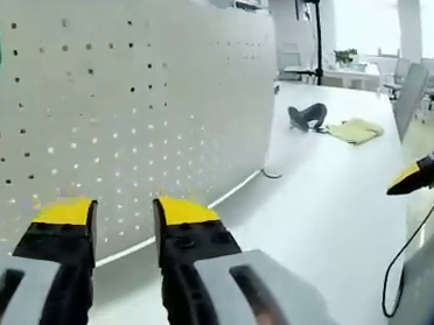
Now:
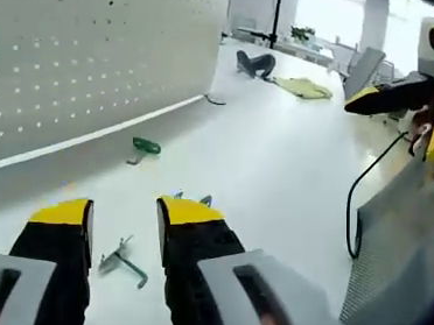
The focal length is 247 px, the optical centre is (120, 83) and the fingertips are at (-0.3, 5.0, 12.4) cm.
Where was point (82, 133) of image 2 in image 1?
[144, 233]
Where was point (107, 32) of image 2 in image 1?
[153, 132]
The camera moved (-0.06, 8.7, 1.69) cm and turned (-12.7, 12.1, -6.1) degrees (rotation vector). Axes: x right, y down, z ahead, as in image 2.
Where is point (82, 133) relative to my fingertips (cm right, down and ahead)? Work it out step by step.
In image 1: (144, 233)
Lens distortion: too large to triangulate
Depth ≈ 35.8 cm
Right of the camera ≈ -5.7 cm
Down from the camera ≈ 7.4 cm
From the fingertips = (right, down, depth) - fingertips = (-5.7, 7.4, 35.8) - (-0.3, 5.0, 12.4) = (-5.4, 2.4, 23.4) cm
Is that point where the fingertips would close? no
